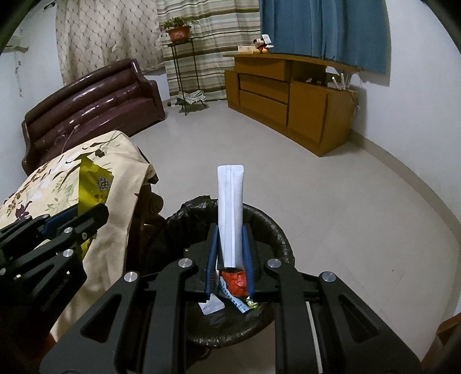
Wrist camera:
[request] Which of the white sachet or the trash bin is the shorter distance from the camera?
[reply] the white sachet
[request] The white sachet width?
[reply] 0.017 m
